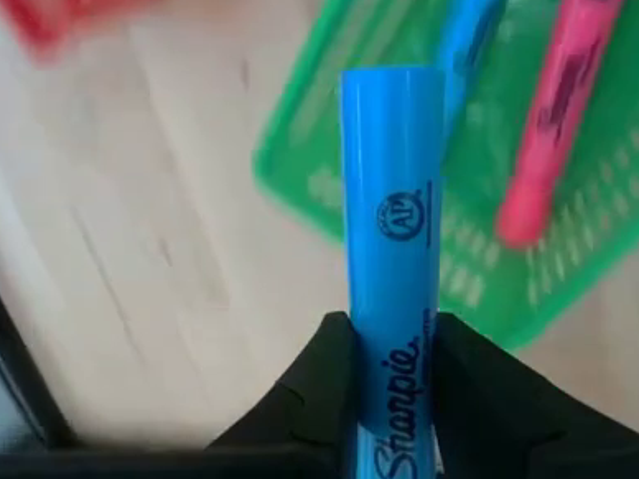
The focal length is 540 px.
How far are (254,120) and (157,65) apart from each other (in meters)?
0.05

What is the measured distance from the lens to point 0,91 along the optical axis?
0.963 ft

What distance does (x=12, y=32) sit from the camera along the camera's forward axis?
27.2cm

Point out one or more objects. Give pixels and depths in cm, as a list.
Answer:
- pink marker [564,96]: 15.8 cm
- blue marker [392,252]: 8.2 cm
- green basket [631,155]: 15.9 cm

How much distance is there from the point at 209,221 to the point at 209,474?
0.24m

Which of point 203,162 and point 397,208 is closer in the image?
point 397,208

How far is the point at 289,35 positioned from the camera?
0.21 metres

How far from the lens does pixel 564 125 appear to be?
0.16 meters

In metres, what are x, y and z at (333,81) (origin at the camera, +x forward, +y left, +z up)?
(0.165, -0.005, 0.049)

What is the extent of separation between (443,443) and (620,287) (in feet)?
0.47

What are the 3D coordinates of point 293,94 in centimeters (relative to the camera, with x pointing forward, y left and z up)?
(16.0, 0.7, 4.3)

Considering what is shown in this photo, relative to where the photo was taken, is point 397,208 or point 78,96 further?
point 78,96

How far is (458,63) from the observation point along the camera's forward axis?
0.17 m

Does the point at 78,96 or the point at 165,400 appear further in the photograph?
the point at 165,400

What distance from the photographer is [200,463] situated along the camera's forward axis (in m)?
0.04

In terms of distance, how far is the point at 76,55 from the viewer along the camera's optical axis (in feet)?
0.86

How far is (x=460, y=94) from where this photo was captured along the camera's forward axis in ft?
0.58

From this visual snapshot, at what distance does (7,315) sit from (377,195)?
0.38 metres
